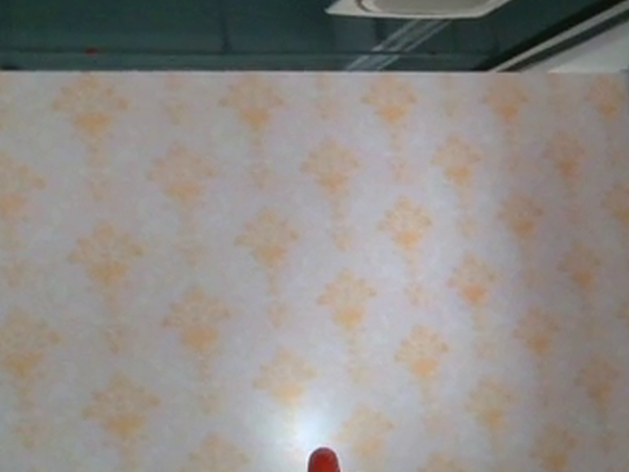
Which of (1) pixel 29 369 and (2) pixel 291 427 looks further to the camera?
(2) pixel 291 427

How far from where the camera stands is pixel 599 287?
32.30 inches

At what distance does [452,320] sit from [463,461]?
0.452 feet

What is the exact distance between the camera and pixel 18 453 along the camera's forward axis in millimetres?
572

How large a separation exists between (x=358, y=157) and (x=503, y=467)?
341 millimetres

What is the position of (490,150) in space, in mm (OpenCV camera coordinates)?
(184, -90, 781)

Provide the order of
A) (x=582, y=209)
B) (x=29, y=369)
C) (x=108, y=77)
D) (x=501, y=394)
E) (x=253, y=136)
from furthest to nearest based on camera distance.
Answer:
1. (x=582, y=209)
2. (x=501, y=394)
3. (x=253, y=136)
4. (x=108, y=77)
5. (x=29, y=369)

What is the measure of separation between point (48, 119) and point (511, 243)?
464mm

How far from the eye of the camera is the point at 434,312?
2.411 ft

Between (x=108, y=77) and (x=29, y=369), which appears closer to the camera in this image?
(x=29, y=369)

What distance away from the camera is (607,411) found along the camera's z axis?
80.6 cm

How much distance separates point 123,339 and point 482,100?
0.435m

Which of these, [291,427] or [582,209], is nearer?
[291,427]

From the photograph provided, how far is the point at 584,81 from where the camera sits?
843mm

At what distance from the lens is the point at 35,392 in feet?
1.909

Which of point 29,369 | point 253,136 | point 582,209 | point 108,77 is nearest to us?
point 29,369

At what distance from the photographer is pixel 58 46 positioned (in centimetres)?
342.3

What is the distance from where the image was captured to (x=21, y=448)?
1.879ft

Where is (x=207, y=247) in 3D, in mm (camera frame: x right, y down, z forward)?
(-92, 10, 650)

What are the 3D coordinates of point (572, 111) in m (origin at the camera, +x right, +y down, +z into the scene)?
(0.288, -0.138, 0.831)

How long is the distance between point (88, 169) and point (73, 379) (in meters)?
0.169

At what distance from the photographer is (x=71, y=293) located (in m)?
0.601

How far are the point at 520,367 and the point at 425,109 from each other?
0.281m
